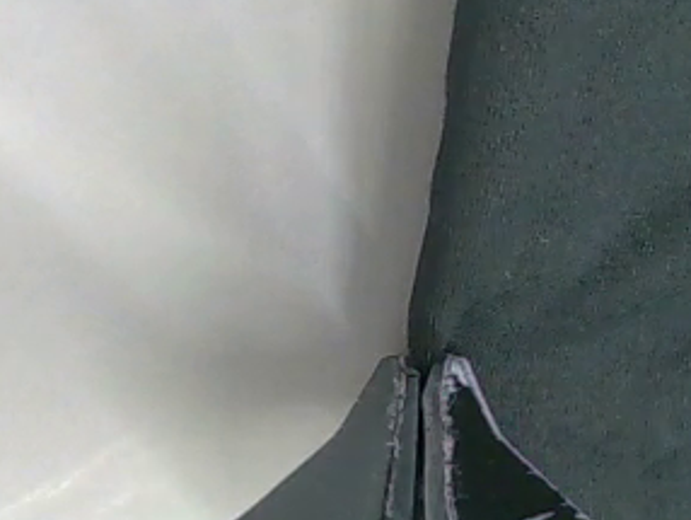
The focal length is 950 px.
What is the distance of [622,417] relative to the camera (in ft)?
0.532

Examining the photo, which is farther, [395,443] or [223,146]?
[223,146]

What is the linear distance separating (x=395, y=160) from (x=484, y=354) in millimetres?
35

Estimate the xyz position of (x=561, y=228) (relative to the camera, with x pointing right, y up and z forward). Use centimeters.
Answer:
(3.5, 0.5, 15.0)

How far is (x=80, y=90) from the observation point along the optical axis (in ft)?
0.428

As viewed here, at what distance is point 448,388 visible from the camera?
0.127m

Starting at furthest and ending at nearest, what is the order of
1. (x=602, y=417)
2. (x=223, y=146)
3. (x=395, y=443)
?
(x=602, y=417) > (x=223, y=146) > (x=395, y=443)

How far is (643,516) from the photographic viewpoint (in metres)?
0.166

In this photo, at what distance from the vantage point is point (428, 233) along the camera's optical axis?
14.5cm

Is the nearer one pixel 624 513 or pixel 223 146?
pixel 223 146

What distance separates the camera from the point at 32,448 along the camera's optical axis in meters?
0.142

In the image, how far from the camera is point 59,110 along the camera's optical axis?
0.131 meters

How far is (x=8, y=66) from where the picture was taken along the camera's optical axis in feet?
0.422

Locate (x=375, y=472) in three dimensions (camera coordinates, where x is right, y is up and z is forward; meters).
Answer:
(0.003, -0.022, 0.097)

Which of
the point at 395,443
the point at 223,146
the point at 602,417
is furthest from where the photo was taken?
the point at 602,417

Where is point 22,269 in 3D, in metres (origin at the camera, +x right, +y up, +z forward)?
(-0.045, -0.001, 0.136)

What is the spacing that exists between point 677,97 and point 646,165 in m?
0.013

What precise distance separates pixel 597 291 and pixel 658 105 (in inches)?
1.28

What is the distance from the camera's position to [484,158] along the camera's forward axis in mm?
143

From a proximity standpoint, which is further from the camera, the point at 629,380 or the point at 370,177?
the point at 629,380

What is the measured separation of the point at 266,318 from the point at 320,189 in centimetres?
2.1

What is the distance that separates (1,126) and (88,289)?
0.082 feet

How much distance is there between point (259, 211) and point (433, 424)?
4.3cm
